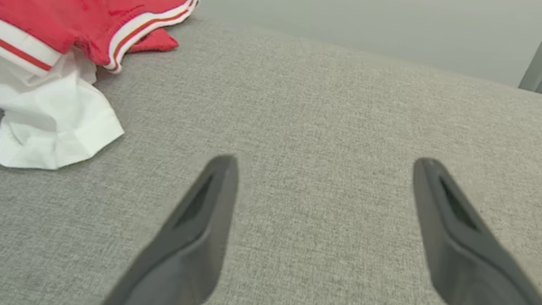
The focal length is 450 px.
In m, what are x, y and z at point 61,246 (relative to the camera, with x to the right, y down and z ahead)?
(-0.096, 0.043, 0.210)

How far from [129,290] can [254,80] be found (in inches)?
11.35

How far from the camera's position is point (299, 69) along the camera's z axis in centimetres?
37.8

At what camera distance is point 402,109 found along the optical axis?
34.0cm

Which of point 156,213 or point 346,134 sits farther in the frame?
point 346,134

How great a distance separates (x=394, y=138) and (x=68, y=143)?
20.5cm

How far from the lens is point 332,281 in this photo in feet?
0.684

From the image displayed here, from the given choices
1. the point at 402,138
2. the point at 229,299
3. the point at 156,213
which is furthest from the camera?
the point at 402,138

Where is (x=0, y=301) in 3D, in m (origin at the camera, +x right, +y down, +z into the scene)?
(-0.112, 0.062, 0.189)

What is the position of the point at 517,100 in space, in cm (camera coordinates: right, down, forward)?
(23.2, -4.9, 39.7)

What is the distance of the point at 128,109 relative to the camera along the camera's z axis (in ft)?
0.978

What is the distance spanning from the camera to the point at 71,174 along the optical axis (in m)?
0.247

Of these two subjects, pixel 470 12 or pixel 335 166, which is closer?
pixel 335 166

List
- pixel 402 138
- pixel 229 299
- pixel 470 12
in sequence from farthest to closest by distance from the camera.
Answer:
1. pixel 470 12
2. pixel 402 138
3. pixel 229 299

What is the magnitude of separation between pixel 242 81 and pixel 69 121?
13.3 cm

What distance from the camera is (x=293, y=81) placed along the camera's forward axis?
13.96 inches

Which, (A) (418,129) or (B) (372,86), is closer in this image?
(A) (418,129)

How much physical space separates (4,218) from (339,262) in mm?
163

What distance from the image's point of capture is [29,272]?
199 millimetres

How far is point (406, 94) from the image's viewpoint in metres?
0.365

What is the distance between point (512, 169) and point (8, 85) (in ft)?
1.046

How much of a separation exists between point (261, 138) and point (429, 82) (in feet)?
0.642

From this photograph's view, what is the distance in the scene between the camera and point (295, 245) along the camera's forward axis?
0.223m
